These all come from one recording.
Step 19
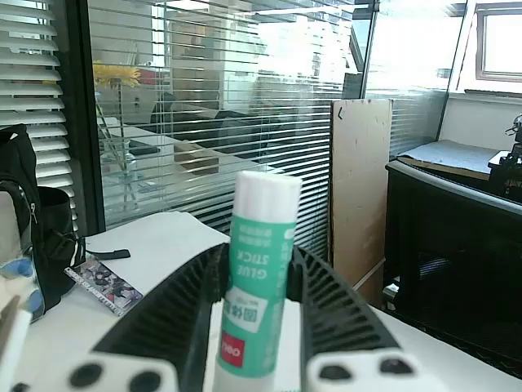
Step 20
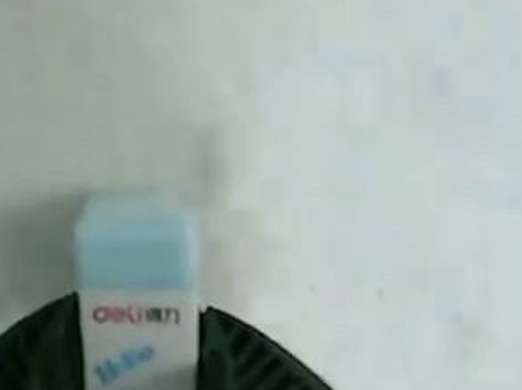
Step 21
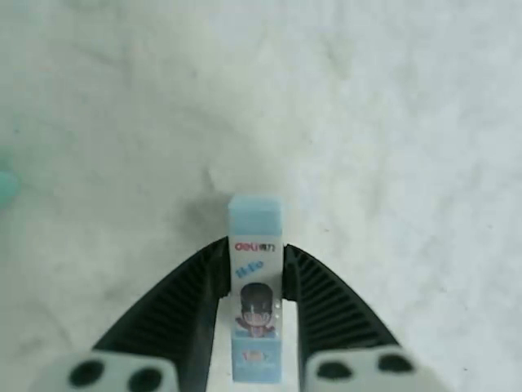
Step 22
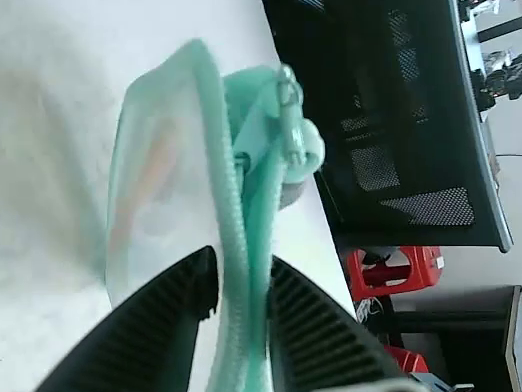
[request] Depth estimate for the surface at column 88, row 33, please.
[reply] 336 millimetres.
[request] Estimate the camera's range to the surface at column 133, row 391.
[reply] 86 millimetres.
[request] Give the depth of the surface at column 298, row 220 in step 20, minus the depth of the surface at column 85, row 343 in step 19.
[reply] -261 millimetres.
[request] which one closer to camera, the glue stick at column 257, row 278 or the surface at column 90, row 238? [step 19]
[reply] The glue stick at column 257, row 278.
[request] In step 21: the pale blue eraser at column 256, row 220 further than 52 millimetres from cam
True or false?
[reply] True.
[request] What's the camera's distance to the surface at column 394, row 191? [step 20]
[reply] 159 millimetres.
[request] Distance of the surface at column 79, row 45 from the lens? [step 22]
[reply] 326 millimetres.
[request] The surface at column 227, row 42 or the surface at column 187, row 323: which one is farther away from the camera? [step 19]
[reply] The surface at column 227, row 42.
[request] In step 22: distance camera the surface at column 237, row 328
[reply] 123 millimetres.
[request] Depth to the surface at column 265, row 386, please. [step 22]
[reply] 125 millimetres.
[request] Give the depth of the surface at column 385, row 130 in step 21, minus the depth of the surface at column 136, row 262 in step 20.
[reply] 20 millimetres.
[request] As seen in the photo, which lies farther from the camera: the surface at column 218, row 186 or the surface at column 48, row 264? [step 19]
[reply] The surface at column 218, row 186.
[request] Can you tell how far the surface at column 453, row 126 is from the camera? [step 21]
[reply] 141 millimetres.
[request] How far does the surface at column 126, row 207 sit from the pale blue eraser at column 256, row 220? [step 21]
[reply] 50 millimetres.
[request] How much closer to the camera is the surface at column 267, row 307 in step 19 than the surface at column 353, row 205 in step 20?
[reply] 32 millimetres.
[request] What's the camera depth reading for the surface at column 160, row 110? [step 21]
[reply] 131 millimetres.
